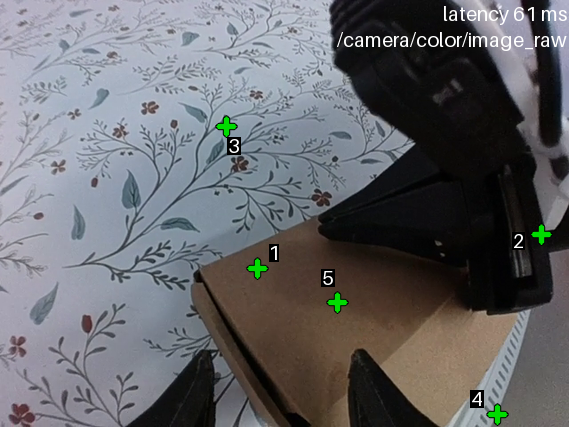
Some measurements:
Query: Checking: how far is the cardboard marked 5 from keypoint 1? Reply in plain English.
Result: Keypoint 1 lies at a distance from the cardboard marked 5 of about 4.4 centimeters.
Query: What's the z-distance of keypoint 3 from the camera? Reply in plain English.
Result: Keypoint 3 is at a depth of 25.5 centimeters.
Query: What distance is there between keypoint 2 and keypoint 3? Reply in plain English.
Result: The Euclidean distance from keypoint 2 to keypoint 3 measures 23.8 centimeters.
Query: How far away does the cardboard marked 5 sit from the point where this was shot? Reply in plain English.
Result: The z-distance from the camera to the cardboard marked 5 is 12.3 centimeters.
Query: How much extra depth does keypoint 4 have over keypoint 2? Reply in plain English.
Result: The offset in depth of keypoint 4 relative to keypoint 2 is 13.0 centimeters.
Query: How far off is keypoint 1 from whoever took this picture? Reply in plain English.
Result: The photo places keypoint 1 at a depth of 14.7 centimeters.
